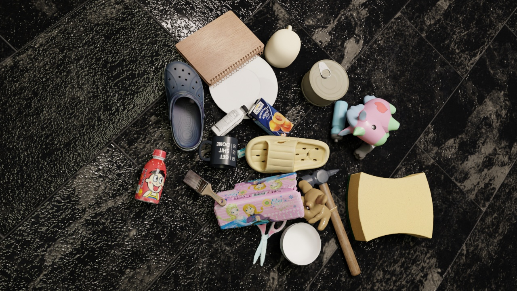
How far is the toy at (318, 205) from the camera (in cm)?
101.6
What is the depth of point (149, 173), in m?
0.932
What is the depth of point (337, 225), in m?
1.067
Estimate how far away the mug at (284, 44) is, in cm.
111.1
